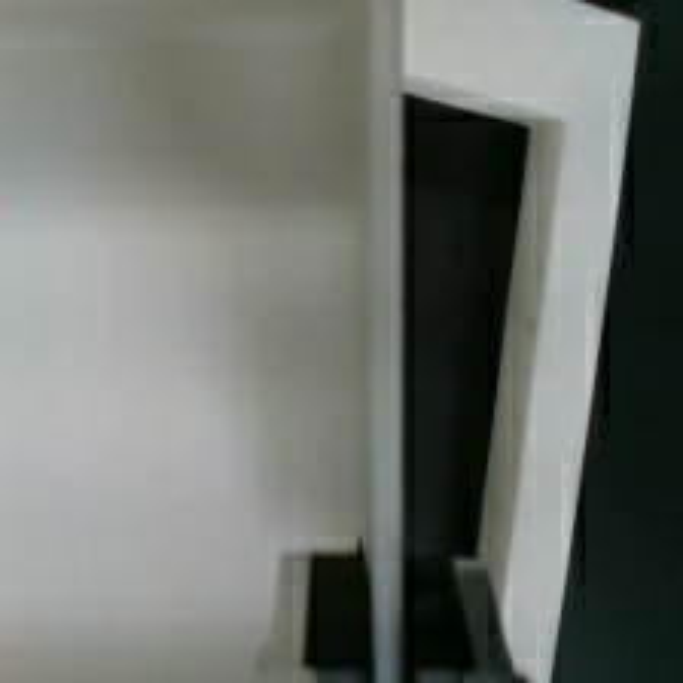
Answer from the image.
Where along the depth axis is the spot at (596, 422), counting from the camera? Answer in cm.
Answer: 19.1 centimetres
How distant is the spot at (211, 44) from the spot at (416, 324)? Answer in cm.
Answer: 9.4 centimetres
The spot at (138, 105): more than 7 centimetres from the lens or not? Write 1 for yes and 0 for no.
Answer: 1
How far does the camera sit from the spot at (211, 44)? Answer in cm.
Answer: 13.5 centimetres
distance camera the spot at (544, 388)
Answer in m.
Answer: 0.159 metres
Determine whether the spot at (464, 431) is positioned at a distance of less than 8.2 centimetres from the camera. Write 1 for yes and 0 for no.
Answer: 0
